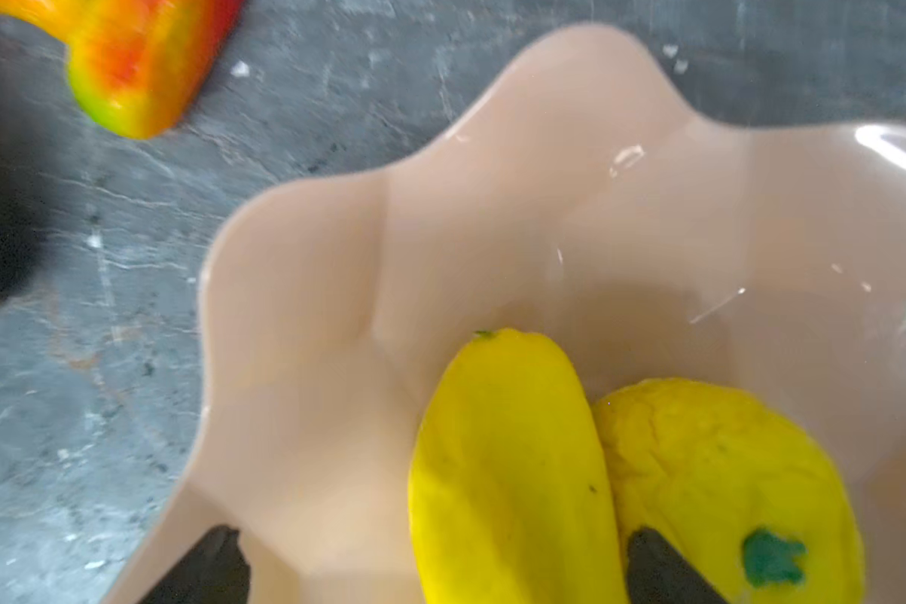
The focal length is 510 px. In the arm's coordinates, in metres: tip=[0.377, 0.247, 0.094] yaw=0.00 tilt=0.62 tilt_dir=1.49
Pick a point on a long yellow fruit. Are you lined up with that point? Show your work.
Long yellow fruit: at (509, 497)
Where the gripper would land if it went straight down: (427, 496)
Offset right in the picture ~ 0.018 m
Offset up in the picture ~ 0.002 m
Picture right, in the arm's axes = (cos(yaw), sin(yaw)) = (cos(0.00), sin(0.00)) = (1.000, 0.000)
Picture up, in the arm's axes = (-sin(yaw), cos(yaw)) = (0.000, 1.000)
Move = offset right * picture right + offset up * picture up = 0.018 * (1.000, 0.000) + 0.002 * (0.000, 1.000) = (0.018, 0.002) m
Goal = tip + move = (0.377, 0.247) + (0.018, 0.002) = (0.395, 0.249) m
Length of the move = sqrt(0.018**2 + 0.002**2) = 0.018 m
Lined up (within 0.02 m)? 0.018 < 0.02, so yes
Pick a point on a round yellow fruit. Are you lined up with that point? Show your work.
Round yellow fruit: at (720, 475)
Where the gripper would land if it went straight down: (427, 496)
Offset right in the picture ~ 0.069 m
Offset up in the picture ~ 0.005 m
Picture right, in the arm's axes = (cos(yaw), sin(yaw)) = (cos(0.00), sin(0.00)) = (1.000, 0.000)
Picture up, in the arm's axes = (-sin(yaw), cos(yaw)) = (0.000, 1.000)
Move = offset right * picture right + offset up * picture up = 0.069 * (1.000, 0.000) + 0.005 * (0.000, 1.000) = (0.069, 0.005) m
Goal = tip + move = (0.377, 0.247) + (0.069, 0.005) = (0.446, 0.252) m
Length of the move = sqrt(0.069**2 + 0.005**2) = 0.069 m
Lined up (within 0.02 m)? 0.069 >= 0.02, so no
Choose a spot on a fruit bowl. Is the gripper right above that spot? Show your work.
Fruit bowl: at (750, 258)
Where the gripper would land if it went straight down: (427, 496)
Offset right in the picture ~ 0.100 m
Offset up in the picture ~ 0.058 m
Picture right, in the arm's axes = (cos(yaw), sin(yaw)) = (cos(0.00), sin(0.00)) = (1.000, 0.000)
Picture up, in the arm's axes = (-sin(yaw), cos(yaw)) = (0.000, 1.000)
Move = offset right * picture right + offset up * picture up = 0.100 * (1.000, 0.000) + 0.058 * (0.000, 1.000) = (0.100, 0.058) m
Goal = tip + move = (0.377, 0.247) + (0.100, 0.058) = (0.477, 0.305) m
Length of the move = sqrt(0.100**2 + 0.058**2) = 0.116 m
Lined up (within 0.02 m)? 0.116 >= 0.02, so no
